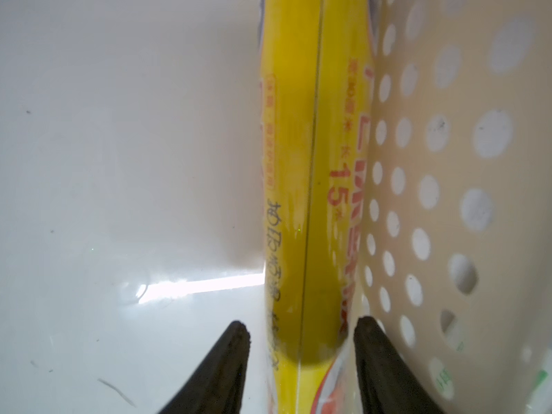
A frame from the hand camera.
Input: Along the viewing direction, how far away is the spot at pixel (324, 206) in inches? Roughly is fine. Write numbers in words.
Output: Three inches.
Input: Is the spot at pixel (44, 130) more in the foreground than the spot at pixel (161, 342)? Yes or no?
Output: Yes.
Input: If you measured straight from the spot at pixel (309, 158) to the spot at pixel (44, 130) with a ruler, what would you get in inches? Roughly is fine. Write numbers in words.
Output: Four inches.
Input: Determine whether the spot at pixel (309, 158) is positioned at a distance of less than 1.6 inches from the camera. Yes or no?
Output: No.
